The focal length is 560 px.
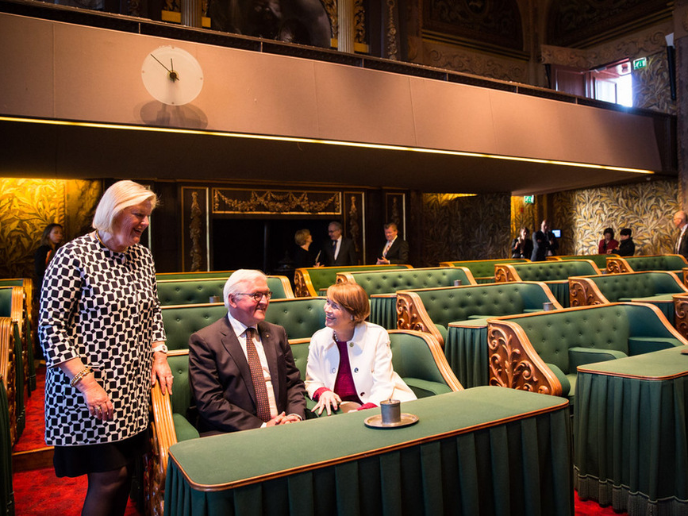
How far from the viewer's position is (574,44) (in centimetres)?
1295

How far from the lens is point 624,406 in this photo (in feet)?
8.06

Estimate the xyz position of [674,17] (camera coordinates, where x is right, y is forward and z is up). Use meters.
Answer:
(6.26, 10.49, 4.54)

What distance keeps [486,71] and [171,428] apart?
12.1 meters

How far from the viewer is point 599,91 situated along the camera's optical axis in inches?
506

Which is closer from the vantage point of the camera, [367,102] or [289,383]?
[289,383]

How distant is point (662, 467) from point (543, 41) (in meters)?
12.8

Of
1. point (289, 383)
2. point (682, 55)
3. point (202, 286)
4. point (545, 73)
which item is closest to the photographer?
point (289, 383)

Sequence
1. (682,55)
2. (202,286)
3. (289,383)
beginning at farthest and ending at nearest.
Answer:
(682,55), (202,286), (289,383)

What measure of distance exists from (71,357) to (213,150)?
17.5 ft

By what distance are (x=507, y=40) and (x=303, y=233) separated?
8.37m

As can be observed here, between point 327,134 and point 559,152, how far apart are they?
4065 mm

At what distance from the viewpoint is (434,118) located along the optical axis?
738cm

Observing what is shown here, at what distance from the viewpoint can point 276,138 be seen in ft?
20.5

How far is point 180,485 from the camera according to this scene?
1.30 metres

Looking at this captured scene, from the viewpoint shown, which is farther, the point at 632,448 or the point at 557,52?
the point at 557,52

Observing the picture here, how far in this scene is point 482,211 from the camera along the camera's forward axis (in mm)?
12161

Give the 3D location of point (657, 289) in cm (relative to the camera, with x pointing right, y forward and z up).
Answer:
(352, 623, -35)

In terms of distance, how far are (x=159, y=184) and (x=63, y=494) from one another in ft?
21.8

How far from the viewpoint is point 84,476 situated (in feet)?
10.1

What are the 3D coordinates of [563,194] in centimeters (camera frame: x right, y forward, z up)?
(533, 1352, 153)

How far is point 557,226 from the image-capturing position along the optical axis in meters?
13.7

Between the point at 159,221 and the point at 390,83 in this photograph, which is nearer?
the point at 390,83
